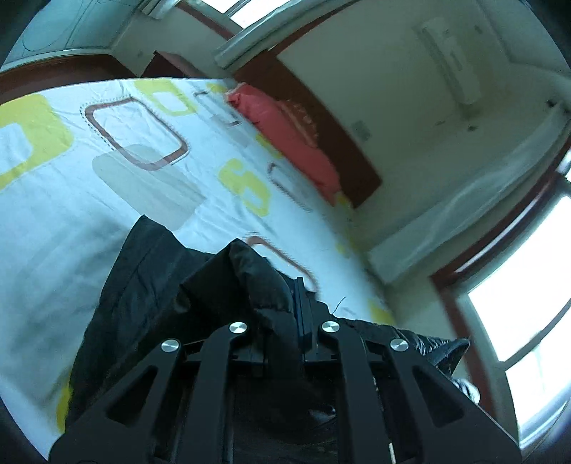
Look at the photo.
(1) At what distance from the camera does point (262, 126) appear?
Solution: Estimated at 1047 millimeters.
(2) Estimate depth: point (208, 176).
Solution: Estimated at 467 millimeters.
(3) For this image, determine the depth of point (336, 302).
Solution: Its depth is about 603 millimeters.
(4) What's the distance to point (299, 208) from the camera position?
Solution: It's about 813 millimeters away.
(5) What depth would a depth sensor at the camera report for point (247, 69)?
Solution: I'd estimate 1236 millimeters.
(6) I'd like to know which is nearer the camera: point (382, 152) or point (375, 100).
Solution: Point (375, 100) is closest.
